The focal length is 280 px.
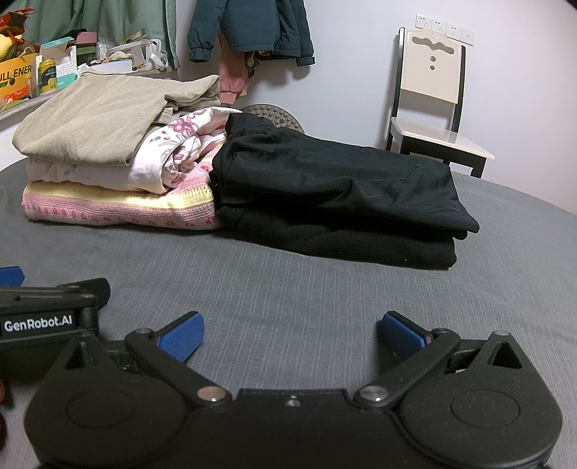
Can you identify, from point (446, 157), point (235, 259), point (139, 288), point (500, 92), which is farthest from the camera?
point (500, 92)

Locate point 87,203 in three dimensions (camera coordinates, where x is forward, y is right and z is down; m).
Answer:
(0.198, -0.179, -0.030)

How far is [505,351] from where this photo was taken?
6.3 centimetres

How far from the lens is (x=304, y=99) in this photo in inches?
52.96

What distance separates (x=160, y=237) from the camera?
7.94 inches

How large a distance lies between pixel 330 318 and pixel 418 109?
140.9cm

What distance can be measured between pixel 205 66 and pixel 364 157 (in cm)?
121.7

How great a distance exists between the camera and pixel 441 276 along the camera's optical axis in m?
0.177

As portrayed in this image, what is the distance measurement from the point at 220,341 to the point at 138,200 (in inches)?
5.08

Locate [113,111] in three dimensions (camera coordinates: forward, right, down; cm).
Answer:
(19.0, -15.2, -10.9)

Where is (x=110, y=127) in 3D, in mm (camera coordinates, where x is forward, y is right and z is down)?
(174, -141, -86)

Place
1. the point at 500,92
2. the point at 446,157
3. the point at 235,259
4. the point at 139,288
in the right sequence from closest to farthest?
the point at 139,288, the point at 235,259, the point at 446,157, the point at 500,92

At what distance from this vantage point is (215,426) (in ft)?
0.142

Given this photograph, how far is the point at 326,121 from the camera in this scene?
1.391m

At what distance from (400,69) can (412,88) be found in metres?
0.114

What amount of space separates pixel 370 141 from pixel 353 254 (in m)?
1.376

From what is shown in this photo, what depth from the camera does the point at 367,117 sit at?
4.365 ft

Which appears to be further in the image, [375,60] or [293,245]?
[375,60]

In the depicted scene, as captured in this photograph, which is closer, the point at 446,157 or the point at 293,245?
the point at 293,245

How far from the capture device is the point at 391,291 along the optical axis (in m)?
0.165

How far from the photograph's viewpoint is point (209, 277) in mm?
171

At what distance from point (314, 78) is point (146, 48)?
0.838 metres

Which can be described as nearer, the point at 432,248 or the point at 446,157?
the point at 432,248
